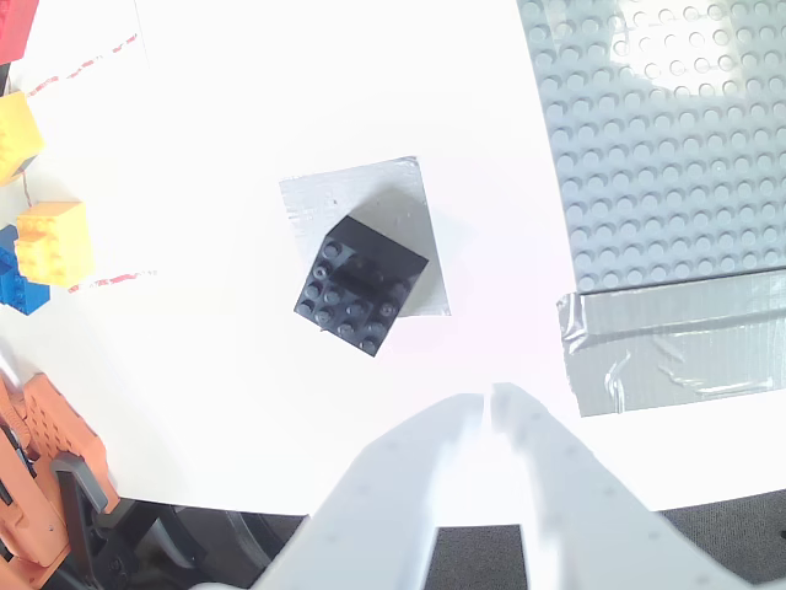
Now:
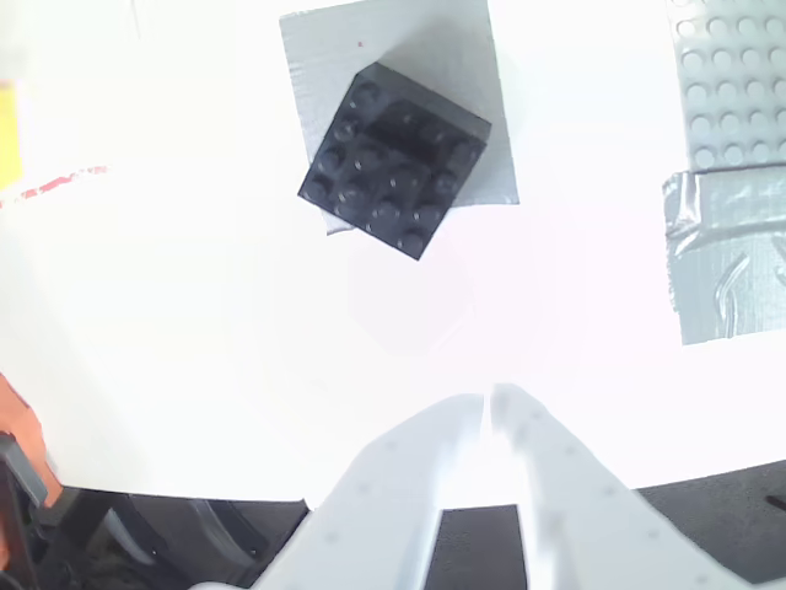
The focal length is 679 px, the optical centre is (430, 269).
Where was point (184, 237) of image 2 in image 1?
[220, 325]
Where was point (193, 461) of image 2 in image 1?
[227, 483]
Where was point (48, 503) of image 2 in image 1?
[107, 510]
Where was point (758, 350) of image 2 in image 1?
[644, 422]
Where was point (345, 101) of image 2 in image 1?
[320, 252]
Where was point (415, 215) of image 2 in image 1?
[369, 328]
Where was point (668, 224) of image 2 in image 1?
[562, 330]
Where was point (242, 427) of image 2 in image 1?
[264, 459]
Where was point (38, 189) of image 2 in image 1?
[109, 280]
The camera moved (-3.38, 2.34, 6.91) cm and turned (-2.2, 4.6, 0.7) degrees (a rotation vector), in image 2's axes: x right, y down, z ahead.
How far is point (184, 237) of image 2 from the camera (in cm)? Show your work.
Same point in image 1: (220, 325)
Lens distortion: too large to triangulate
Depth by eye ≈ 18.5 cm
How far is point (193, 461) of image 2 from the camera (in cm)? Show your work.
Same point in image 1: (227, 483)
Lens distortion: too large to triangulate
Depth by eye ≈ 22.6 cm
